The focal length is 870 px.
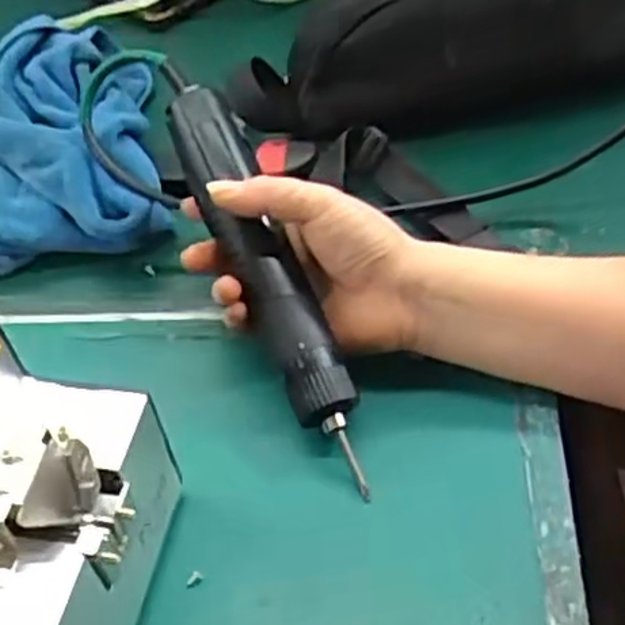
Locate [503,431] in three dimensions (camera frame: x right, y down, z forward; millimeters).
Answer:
(98, 61, 441)

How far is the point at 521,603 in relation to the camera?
379 millimetres

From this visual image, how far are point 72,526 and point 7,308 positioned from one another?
23.4 centimetres

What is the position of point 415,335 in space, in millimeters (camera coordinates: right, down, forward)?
(53, 12, 447)

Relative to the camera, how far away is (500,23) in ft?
1.882

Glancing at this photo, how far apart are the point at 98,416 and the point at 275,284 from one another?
0.121 meters

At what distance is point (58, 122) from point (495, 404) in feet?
1.105

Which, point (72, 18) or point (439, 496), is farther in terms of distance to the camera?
point (72, 18)

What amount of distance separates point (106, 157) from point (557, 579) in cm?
36.1

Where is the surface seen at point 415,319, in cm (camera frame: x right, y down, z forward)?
(5.2, 0.4, 44.1)

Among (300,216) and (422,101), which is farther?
(422,101)

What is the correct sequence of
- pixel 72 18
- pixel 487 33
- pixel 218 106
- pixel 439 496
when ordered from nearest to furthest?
pixel 439 496 < pixel 218 106 < pixel 487 33 < pixel 72 18

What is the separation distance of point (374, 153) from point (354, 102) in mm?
46

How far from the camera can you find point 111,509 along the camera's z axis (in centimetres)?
34.8

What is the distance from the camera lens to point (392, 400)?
45.9 centimetres

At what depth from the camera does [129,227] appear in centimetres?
53.0

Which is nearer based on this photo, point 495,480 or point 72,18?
point 495,480

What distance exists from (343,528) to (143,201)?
239 millimetres

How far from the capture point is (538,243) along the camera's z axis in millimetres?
535

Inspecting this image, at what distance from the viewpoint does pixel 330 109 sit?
23.76 inches

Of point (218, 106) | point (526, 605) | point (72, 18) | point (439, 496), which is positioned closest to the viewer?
point (526, 605)

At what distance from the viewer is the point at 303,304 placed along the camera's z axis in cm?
44.7

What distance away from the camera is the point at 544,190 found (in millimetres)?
549
